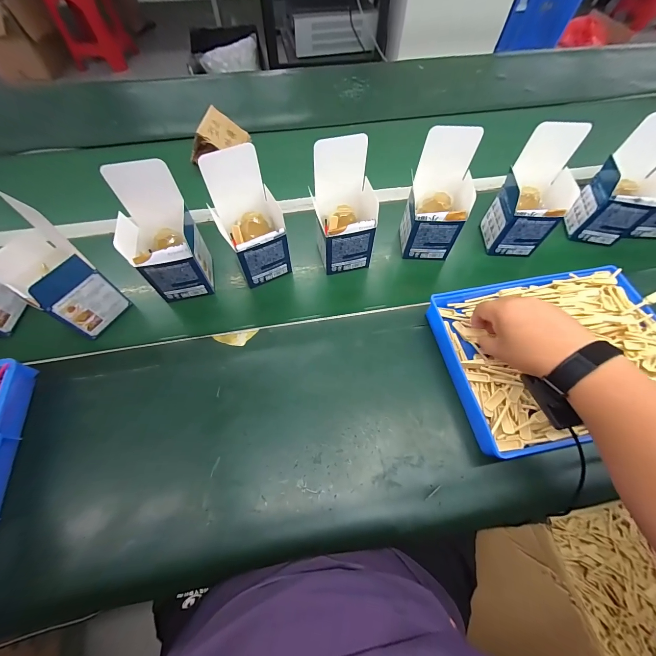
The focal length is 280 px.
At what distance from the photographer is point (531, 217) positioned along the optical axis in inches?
18.13

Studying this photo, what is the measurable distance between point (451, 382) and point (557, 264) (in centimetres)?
40.4

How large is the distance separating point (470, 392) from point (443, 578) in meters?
0.306

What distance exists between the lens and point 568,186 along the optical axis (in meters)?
0.451

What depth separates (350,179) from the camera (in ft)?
1.472

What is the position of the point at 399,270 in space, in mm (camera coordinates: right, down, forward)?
(146, -116, 577)

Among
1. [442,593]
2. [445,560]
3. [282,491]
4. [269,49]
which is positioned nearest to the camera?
[282,491]

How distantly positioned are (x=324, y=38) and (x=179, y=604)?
2.400m

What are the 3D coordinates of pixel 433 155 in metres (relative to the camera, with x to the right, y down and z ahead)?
(0.163, -0.267, 0.442)

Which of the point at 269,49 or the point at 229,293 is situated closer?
the point at 229,293

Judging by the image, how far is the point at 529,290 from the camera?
0.451 meters

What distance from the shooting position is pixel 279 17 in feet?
6.148

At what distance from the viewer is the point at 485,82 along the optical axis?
0.803m

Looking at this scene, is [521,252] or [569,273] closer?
[569,273]

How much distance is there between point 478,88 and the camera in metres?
0.777

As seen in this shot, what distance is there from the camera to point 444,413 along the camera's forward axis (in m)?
0.397

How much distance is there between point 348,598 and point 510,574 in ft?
1.215

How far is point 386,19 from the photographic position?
1.625 meters

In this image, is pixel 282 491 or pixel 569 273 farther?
pixel 569 273

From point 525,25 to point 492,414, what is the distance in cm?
253.3

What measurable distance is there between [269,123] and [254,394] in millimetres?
729

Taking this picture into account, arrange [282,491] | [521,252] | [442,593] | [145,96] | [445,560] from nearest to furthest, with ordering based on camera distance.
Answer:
1. [282,491]
2. [442,593]
3. [445,560]
4. [521,252]
5. [145,96]

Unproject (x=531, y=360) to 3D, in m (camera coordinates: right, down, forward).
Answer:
(0.223, 0.036, 0.313)
